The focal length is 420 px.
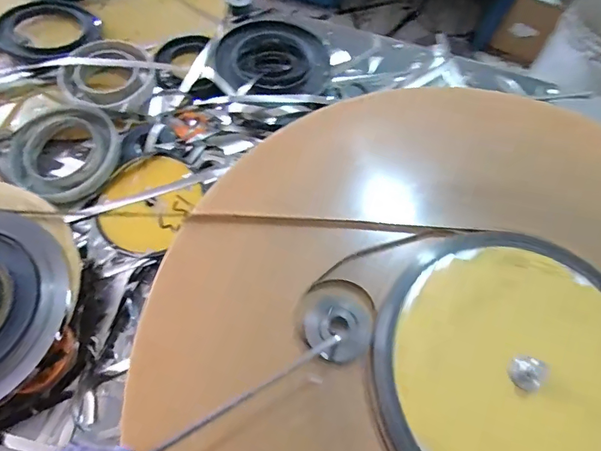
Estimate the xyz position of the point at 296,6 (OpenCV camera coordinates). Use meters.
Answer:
(-0.016, -0.967, 1.873)

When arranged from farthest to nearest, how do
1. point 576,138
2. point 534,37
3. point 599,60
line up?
point 534,37 > point 599,60 > point 576,138

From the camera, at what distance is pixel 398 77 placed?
29.03 inches

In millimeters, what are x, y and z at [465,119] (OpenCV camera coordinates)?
(274, -175, 698)

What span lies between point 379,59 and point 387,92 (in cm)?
9.8

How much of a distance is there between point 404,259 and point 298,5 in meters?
1.71

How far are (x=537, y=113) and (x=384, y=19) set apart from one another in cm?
152.3

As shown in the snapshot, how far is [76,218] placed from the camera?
554mm

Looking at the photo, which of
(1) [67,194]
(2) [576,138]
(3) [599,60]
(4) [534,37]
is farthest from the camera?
(4) [534,37]

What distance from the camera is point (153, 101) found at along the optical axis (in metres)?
0.64

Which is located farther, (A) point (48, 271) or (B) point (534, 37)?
(B) point (534, 37)

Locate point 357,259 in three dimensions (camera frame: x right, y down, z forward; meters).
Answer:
(0.069, 0.041, 0.508)

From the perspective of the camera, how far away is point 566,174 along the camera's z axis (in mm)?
643

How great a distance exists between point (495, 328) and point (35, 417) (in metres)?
0.53

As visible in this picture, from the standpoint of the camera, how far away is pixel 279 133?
59.7 cm

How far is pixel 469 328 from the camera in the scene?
0.49 m

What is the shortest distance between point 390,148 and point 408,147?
30mm

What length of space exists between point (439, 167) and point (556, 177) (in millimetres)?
177

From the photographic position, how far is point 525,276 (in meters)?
0.50

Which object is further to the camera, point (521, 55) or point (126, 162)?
point (521, 55)

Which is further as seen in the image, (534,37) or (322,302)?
(534,37)

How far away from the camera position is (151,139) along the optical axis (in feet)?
2.02

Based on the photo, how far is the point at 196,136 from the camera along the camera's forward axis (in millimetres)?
640
